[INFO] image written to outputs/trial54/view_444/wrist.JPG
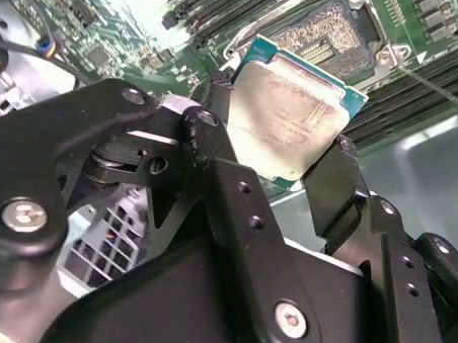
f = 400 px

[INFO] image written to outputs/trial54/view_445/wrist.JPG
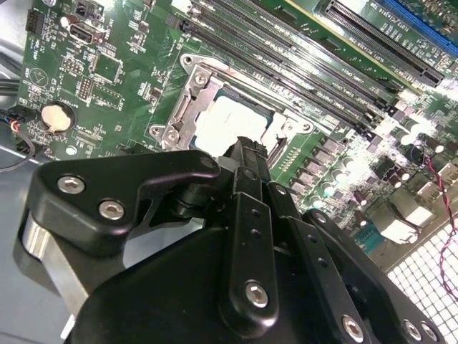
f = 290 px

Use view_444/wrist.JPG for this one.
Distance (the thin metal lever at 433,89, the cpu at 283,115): 16.7 centimetres
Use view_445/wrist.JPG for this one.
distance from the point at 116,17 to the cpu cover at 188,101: 6.5 centimetres
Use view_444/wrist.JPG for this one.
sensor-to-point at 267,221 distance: 8.0 centimetres
